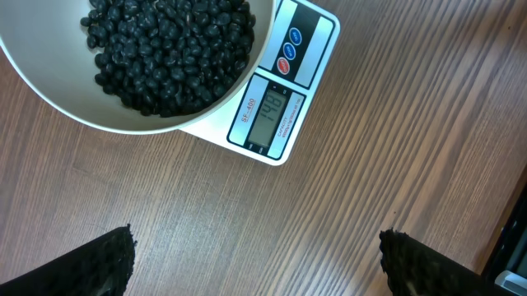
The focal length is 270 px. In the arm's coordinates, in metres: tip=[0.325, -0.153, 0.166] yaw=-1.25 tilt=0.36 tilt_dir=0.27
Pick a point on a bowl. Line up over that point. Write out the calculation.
Bowl: at (50, 54)
Going straight down, the gripper lands at: (259, 165)
Error right in the image ≈ -0.145 m
Error up in the image ≈ 0.089 m
Image right, in the arm's axes = (cos(yaw), sin(yaw)) = (cos(-1.25), sin(-1.25)) = (0.315, -0.949)
Image up, in the arm's axes = (-sin(yaw), cos(yaw)) = (0.949, 0.315)
Move = error right × image right + error up × image up = -0.145 × (0.315, -0.949) + 0.089 × (0.949, 0.315) = (0.039, 0.166) m
Goal = tip + move = (0.325, -0.153) + (0.039, 0.166) = (0.364, 0.013) m
Length of the move = √(0.039² + 0.166²) = 0.171 m
Already lined up (within 0.02 m)? 0.171 ≥ 0.02, so no
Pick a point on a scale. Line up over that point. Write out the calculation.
Scale: at (255, 126)
Going straight down, the gripper lands at: (259, 165)
Error right in the image ≈ -0.004 m
Error up in the image ≈ 0.040 m
Image right, in the arm's axes = (cos(yaw), sin(yaw)) = (cos(-1.25), sin(-1.25)) = (0.315, -0.949)
Image up, in the arm's axes = (-sin(yaw), cos(yaw)) = (0.949, 0.315)
Move = error right × image right + error up × image up = -0.004 × (0.315, -0.949) + 0.040 × (0.949, 0.315) = (0.037, 0.016) m
Goal = tip + move = (0.325, -0.153) + (0.037, 0.016) = (0.362, -0.137) m
Length of the move = √(0.037² + 0.016²) = 0.040 m
Already lined up (within 0.02 m)? 0.040 ≥ 0.02, so no
